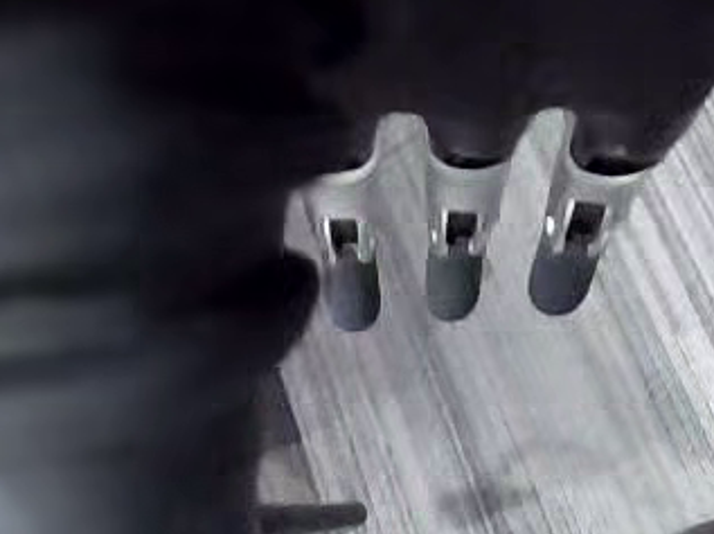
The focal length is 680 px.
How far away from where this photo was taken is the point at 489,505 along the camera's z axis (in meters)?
0.556

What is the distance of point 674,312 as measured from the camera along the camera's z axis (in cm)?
54.1

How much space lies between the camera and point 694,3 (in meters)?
0.081

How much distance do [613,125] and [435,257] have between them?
0.251 ft

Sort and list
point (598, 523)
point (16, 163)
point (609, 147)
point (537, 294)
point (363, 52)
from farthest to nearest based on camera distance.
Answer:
point (598, 523) > point (537, 294) > point (609, 147) > point (363, 52) > point (16, 163)

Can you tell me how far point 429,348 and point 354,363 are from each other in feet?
0.255

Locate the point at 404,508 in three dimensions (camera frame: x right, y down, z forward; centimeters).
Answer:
(4.1, 21.8, 58.8)

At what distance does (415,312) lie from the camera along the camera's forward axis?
2.099 ft

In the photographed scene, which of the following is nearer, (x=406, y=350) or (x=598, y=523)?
(x=598, y=523)

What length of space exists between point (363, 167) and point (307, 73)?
0.074 metres

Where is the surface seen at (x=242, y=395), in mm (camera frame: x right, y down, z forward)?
(-11, 12, 66)

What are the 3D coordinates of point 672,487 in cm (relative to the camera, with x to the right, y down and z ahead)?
(25.0, 17.3, 50.0)

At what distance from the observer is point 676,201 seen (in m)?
0.568

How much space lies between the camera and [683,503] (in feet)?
1.619

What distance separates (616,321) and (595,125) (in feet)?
1.616

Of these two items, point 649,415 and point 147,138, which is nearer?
point 147,138

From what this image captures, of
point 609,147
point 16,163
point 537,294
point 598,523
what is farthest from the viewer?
point 598,523

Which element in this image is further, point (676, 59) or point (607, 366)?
point (607, 366)

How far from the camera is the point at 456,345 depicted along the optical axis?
0.613 m

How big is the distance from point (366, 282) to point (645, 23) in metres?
0.099

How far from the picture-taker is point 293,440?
0.659 m

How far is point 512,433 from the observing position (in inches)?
22.31

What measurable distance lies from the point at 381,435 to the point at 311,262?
22.41 inches
